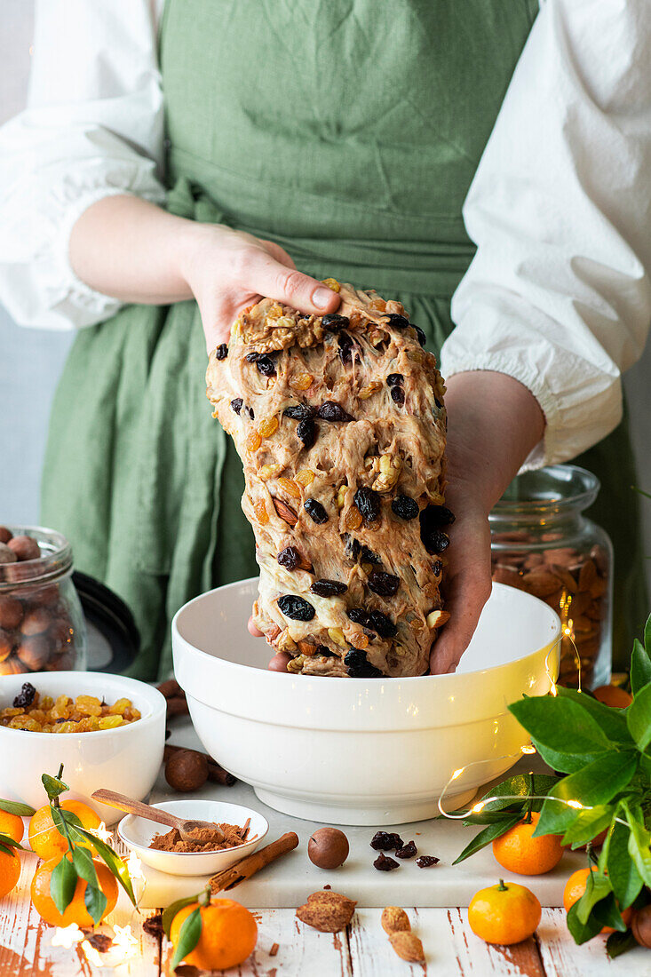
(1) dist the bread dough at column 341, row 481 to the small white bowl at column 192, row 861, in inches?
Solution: 10.3 inches
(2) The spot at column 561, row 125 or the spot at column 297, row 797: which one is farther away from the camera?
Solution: the spot at column 561, row 125
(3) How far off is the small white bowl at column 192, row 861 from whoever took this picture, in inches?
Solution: 35.8 inches
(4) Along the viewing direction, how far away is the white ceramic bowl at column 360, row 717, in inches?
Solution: 36.8 inches
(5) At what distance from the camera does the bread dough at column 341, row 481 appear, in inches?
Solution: 38.1 inches
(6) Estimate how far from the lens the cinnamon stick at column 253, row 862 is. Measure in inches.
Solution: 36.2 inches
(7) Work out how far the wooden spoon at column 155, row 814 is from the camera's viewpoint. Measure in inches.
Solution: 37.2 inches
